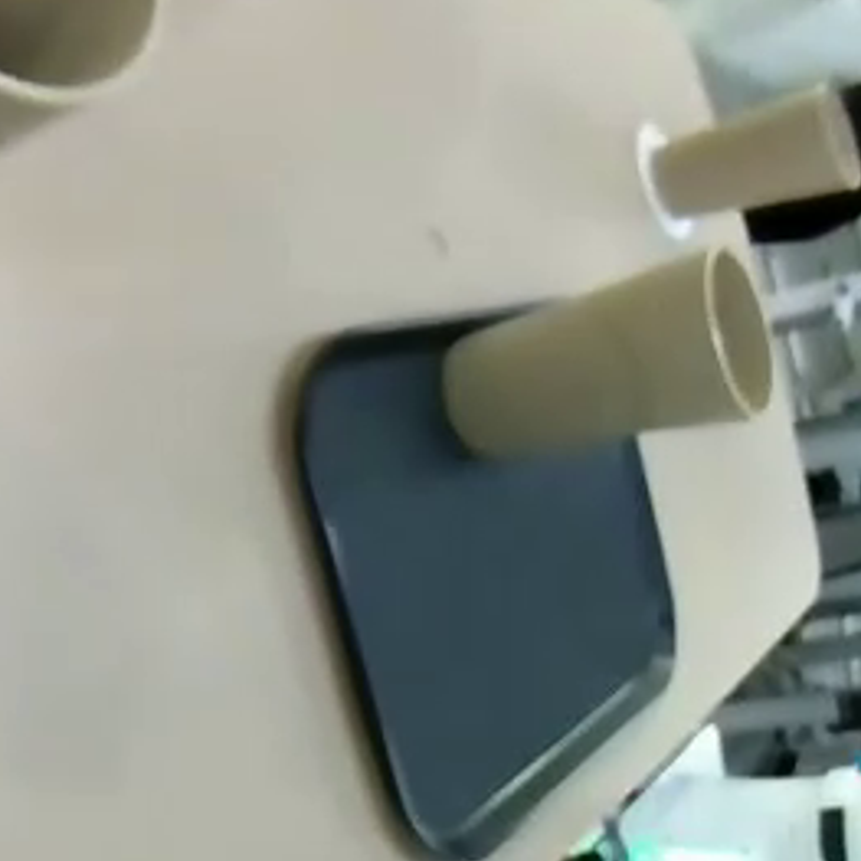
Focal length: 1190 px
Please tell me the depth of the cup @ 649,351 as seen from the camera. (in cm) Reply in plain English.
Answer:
Around 53.9 centimetres.
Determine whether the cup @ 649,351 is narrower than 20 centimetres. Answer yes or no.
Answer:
yes
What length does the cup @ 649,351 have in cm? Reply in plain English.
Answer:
About 17.3 centimetres, I think.
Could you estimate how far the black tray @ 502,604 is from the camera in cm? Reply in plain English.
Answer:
About 63.8 centimetres.
